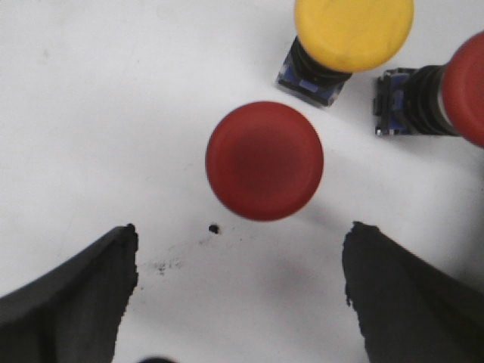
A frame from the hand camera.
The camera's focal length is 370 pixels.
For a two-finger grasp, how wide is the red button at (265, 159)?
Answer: Approximately 3.8 centimeters.
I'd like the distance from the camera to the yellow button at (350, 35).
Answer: 11.9 centimeters, roughly.
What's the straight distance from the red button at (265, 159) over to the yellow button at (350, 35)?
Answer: Approximately 4.8 centimeters.
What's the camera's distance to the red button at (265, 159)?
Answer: Maybe 11.9 centimeters.
